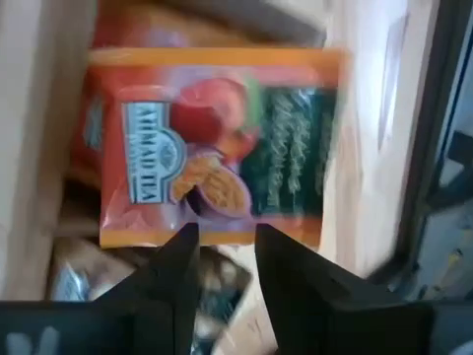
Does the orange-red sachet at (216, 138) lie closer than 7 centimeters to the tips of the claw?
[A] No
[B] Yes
[B]
